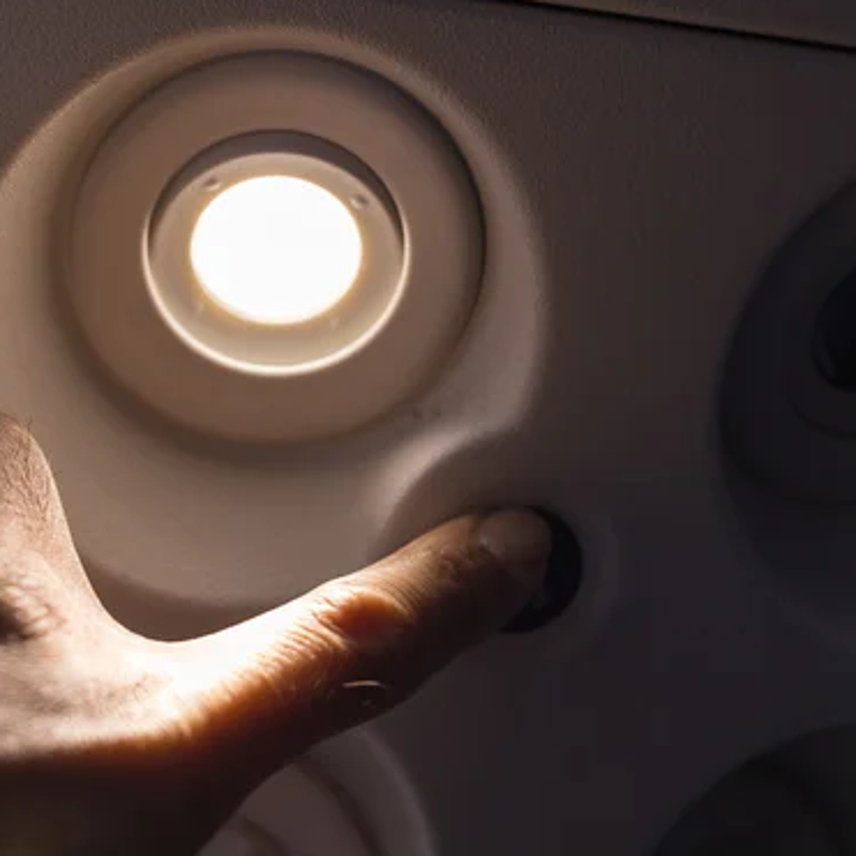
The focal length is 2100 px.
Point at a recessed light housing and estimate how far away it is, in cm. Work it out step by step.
Pixel: (273, 248)
Edge pixels: (65, 275), (476, 224)
Size in the image = √((476 - 65)² + (275 - 224)²) = 414 px
Physical size ≈ 6.9 cm
Distance from the camera = focal length · physical size / size in the image = 2100 · 6.9 / 414 = 35.0 cm
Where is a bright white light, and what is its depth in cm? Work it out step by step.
Pixel: (275, 250)
Edge pixels: (192, 248), (361, 252)
Size in the image = √((361 - 192)² + (252 - 248)²) = 169 px
Physical size ≈ 2.8 cm
Distance from the camera = focal length · physical size / size in the image = 2100 · 2.8 / 169 = 34.8 cm
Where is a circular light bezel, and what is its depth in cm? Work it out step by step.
Pixel: (257, 335)
Edge pixels: (144, 259), (407, 254)
Size in the image = √((407 - 144)² + (259 - 254)²) = 263 px
Physical size ≈ 4.4 cm
Distance from the camera = focal length · physical size / size in the image = 2100 · 4.4 / 263 = 35.1 cm
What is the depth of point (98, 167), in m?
0.34
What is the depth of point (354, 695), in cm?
30.3
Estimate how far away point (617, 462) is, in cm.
33.6
